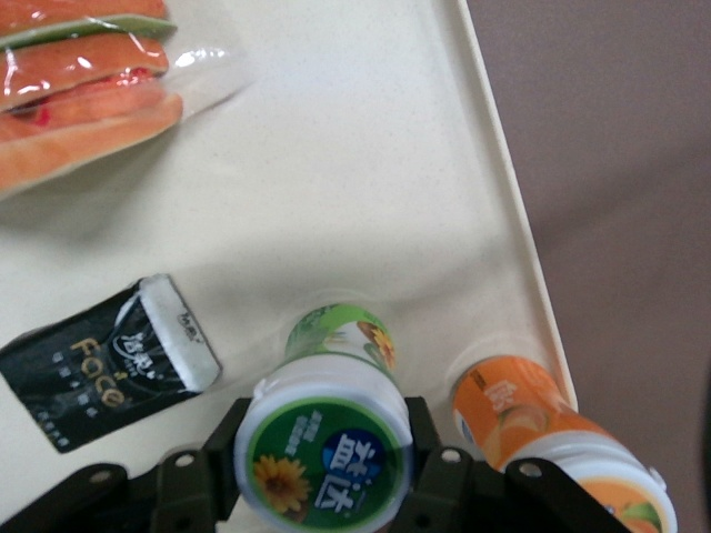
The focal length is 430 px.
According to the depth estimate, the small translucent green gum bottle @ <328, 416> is 12.2 centimeters from the camera.
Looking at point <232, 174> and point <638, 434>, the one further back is point <638, 434>.
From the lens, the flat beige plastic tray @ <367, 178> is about 18.7 centimeters away.
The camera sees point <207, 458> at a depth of 10.9 centimeters.
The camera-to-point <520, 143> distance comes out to 18.6 centimeters.
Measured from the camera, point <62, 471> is 21.8 centimeters away.
